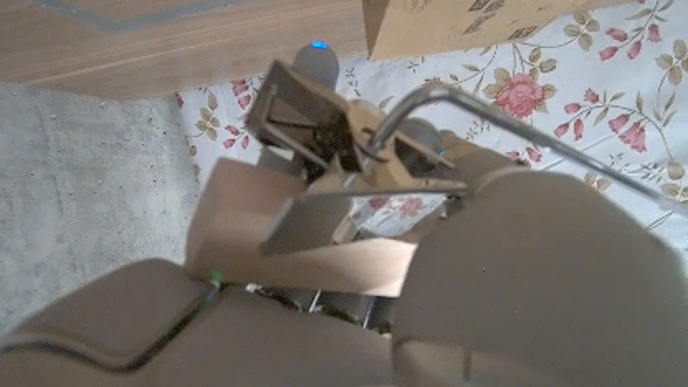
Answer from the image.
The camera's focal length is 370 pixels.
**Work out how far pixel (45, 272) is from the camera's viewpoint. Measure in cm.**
Depth: 49.2 centimetres.

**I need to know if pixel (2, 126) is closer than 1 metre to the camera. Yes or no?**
Yes

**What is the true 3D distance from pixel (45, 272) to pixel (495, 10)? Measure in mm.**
That's roughly 592 millimetres.

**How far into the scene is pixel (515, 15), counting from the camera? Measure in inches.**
Pixel (515, 15) sits about 10.6 inches away.

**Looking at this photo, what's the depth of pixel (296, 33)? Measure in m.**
The depth is 0.451 metres.

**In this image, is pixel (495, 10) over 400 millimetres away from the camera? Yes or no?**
No

